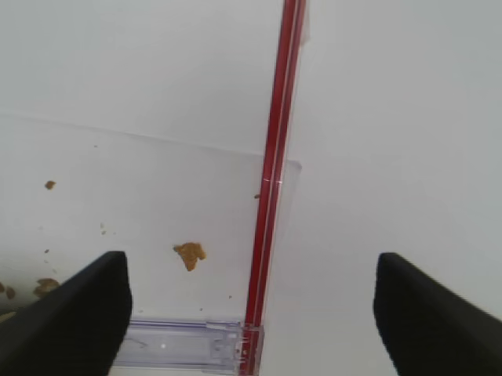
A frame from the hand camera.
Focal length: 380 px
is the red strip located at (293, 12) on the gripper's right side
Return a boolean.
true
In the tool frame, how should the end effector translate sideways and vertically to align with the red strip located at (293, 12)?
2.0 cm right; 8.0 cm up
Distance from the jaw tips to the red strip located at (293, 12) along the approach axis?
10.4 cm
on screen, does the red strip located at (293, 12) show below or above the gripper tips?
above
